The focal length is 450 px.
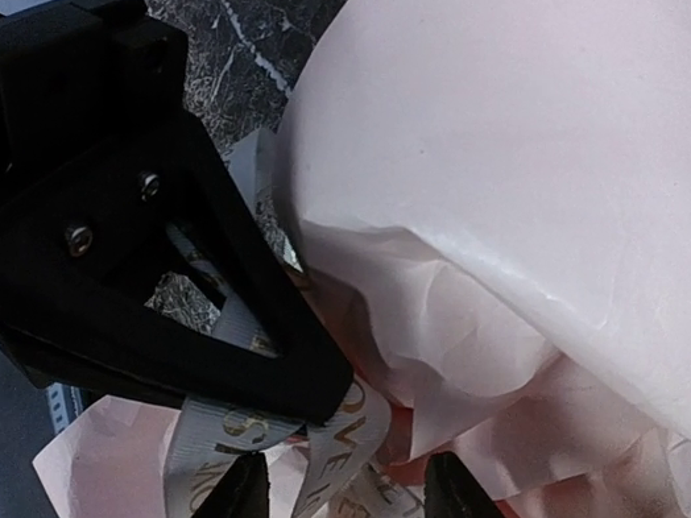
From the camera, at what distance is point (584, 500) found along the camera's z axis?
93mm

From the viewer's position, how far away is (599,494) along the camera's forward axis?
0.293 feet

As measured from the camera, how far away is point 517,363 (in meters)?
0.085

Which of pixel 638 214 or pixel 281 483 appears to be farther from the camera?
pixel 281 483

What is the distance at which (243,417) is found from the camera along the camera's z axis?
0.086 m

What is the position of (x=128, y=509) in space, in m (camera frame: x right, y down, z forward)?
(-0.081, 0.094, 0.138)

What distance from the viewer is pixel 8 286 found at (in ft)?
0.216

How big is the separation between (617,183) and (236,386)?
73mm

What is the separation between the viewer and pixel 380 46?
0.279ft

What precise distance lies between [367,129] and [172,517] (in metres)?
0.090

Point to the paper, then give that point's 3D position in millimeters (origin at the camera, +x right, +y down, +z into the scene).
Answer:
(567,127), at (32, -19, 58)

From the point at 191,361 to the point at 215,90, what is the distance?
221mm

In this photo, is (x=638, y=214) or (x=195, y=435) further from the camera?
(x=195, y=435)

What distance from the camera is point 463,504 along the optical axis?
6.9 cm

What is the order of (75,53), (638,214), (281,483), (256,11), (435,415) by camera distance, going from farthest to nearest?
(256,11)
(281,483)
(435,415)
(75,53)
(638,214)

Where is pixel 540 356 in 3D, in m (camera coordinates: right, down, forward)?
(0.039, 0.020, 0.083)

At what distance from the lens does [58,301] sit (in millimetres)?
70

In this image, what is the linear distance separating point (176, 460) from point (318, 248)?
54 millimetres
